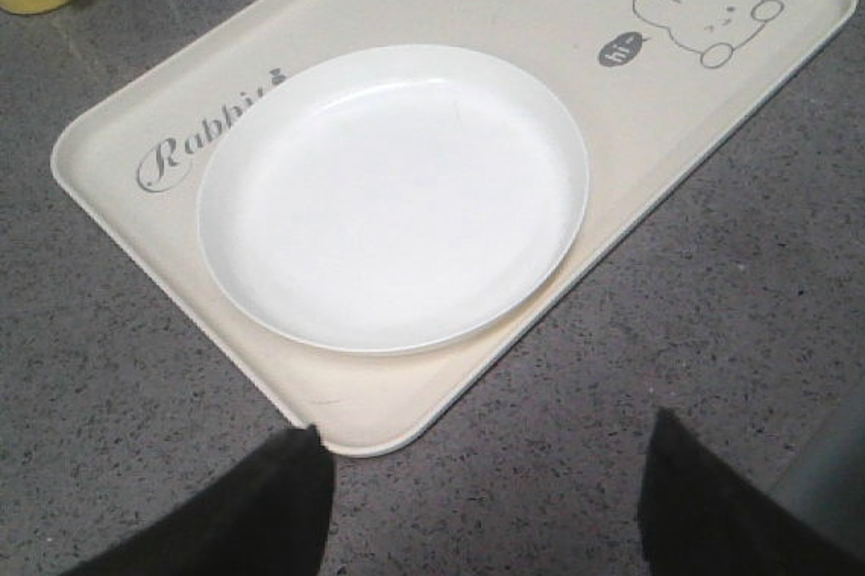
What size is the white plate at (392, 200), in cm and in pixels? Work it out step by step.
Actual size ~ 18.2 cm
Edge pixels: (199, 199), (586, 199)
Size in pixels = 586 - 199 = 387 px
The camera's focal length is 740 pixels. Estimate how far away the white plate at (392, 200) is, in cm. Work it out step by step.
Depth = focal length * actual size / size in pixels = 740 * 18.2 / 387 = 34.8 cm
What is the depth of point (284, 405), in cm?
30.4
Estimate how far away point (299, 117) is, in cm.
38.8
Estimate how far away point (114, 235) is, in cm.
35.7
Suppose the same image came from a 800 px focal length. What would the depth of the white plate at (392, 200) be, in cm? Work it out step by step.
Depth = focal length * actual size / size in pixels = 800 * 18.2 / 387 = 37.6 cm
